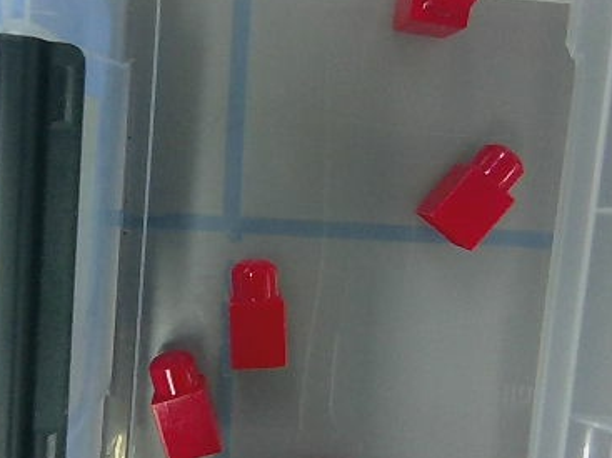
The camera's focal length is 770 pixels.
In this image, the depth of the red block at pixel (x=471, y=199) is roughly sixteen inches.
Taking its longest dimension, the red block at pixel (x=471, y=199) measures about two inches.
